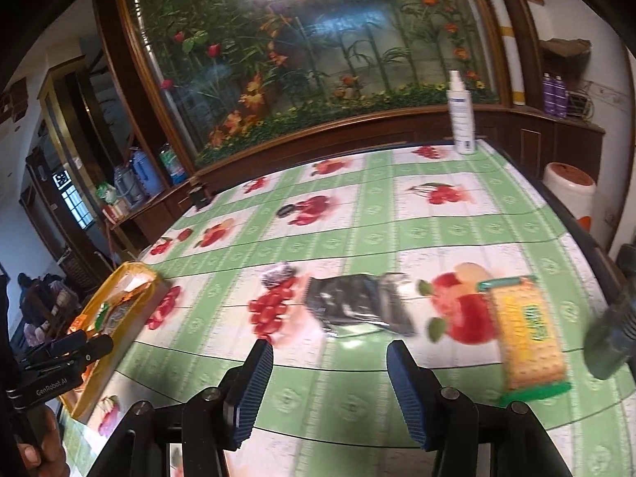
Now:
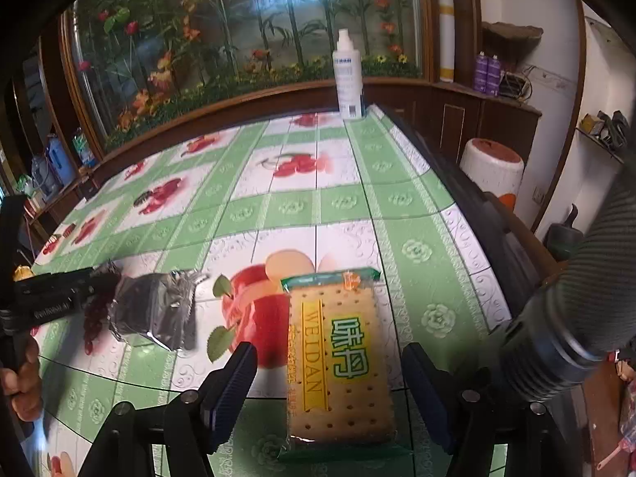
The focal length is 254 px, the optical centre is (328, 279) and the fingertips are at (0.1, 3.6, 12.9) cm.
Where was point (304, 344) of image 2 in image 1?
[511, 322]
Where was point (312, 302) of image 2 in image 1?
[509, 296]
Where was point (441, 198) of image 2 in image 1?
[557, 227]
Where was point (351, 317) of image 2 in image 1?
[532, 305]
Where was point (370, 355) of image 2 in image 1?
[548, 327]
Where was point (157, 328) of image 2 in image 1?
[389, 317]
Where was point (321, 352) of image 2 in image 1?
[522, 326]
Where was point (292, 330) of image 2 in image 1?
[502, 314]
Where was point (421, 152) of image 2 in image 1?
[537, 189]
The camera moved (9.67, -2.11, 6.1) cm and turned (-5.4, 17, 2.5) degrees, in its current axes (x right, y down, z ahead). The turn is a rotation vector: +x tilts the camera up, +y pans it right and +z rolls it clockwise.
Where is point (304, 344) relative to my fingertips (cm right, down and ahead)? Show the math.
Same point in image 1: (511, 322)
Lens distortion: too large to triangulate
Depth: about 12.1 cm
Right of the camera = (x - centre x) * depth / focal length = (304 - 328) * 12.1 / 254 = -1.1 cm
Down from the camera = (y - centre y) * depth / focal length = (344 - 279) * 12.1 / 254 = 3.1 cm
Offset = (right, down, depth) - fingertips = (-1.1, 3.1, 12.1) - (0.1, 3.6, 12.9) = (-1.2, -0.5, -0.8) cm
Between the fingers? yes
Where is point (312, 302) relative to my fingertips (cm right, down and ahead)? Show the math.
Same point in image 1: (509, 296)
Lens distortion: too large to triangulate
Depth: about 13.6 cm
Right of the camera = (x - centre x) * depth / focal length = (312 - 328) * 13.6 / 254 = -0.9 cm
Down from the camera = (y - centre y) * depth / focal length = (302 - 279) * 13.6 / 254 = 1.2 cm
Offset = (right, down, depth) - fingertips = (-0.9, 1.2, 13.6) - (0.1, 3.6, 12.9) = (-1.0, -2.4, 0.7) cm
Between the fingers? no
